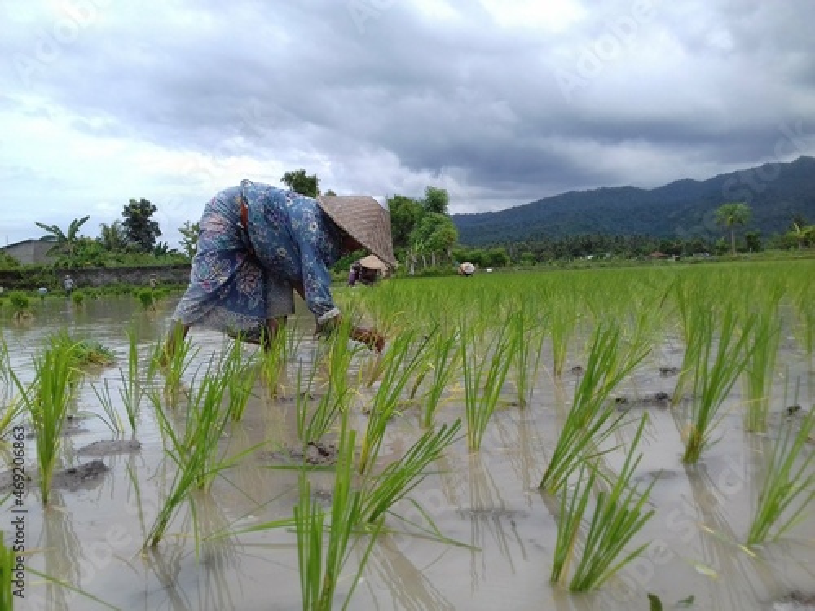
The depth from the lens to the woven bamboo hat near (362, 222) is 379 cm.
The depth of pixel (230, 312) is 411 cm.
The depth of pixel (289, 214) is 377 cm.
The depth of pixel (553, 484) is 220 cm.
